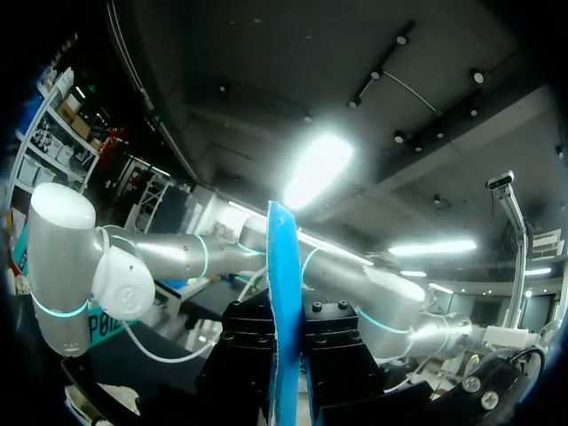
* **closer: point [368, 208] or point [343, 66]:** Point [343, 66]
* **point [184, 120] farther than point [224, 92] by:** 1.8 feet
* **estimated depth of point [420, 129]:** 5.8 feet
